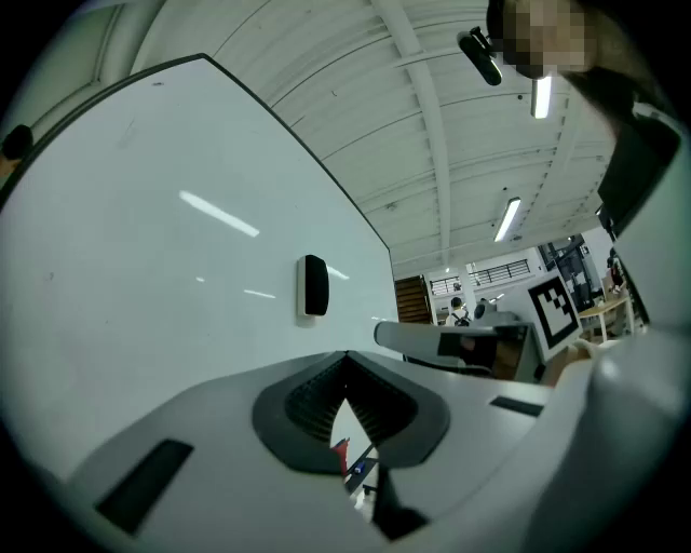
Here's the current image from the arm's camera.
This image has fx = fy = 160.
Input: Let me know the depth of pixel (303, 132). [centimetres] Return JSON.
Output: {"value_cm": 126}
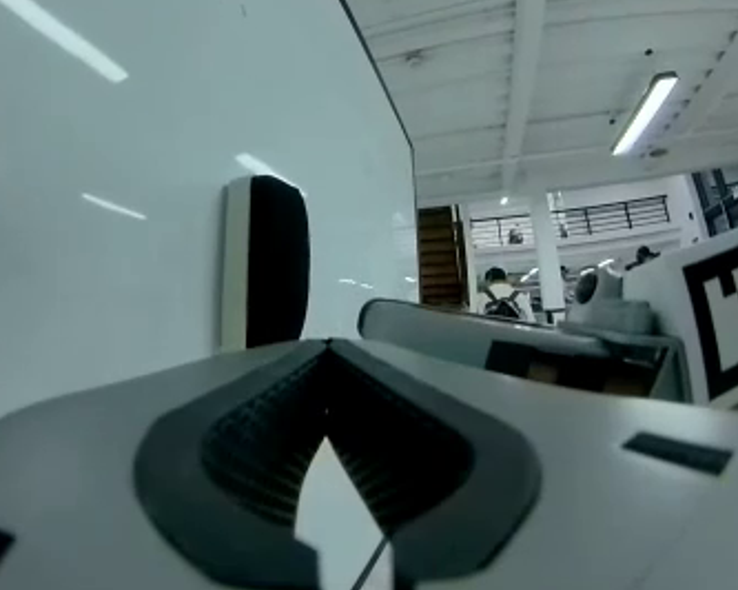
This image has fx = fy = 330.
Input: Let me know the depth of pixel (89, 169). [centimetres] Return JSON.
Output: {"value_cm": 11}
